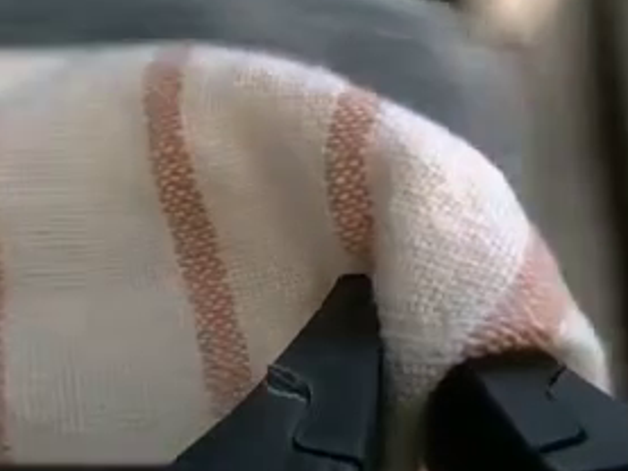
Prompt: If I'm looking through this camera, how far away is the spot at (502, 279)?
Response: 85 millimeters.

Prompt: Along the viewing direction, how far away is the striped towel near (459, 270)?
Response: 86 millimeters.

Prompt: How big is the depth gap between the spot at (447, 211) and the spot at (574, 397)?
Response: 23 millimeters.

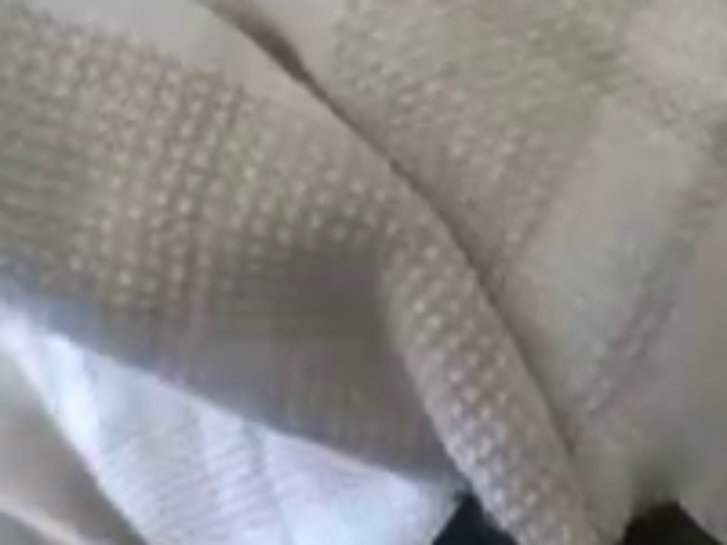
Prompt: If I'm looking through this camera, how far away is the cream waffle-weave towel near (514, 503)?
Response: 87 millimeters.

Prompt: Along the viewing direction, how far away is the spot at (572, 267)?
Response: 94 millimeters.

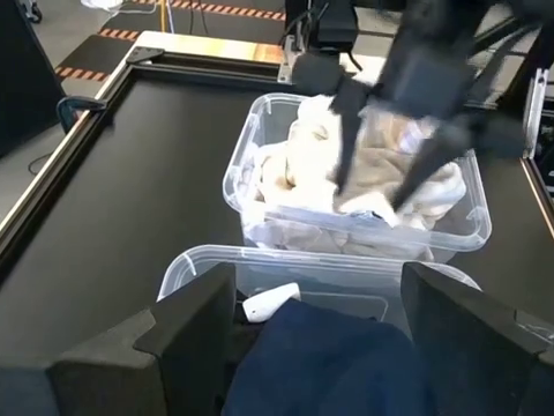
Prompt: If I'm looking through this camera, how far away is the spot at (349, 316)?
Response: 311 millimeters.

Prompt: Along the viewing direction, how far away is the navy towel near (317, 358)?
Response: 295 millimeters.

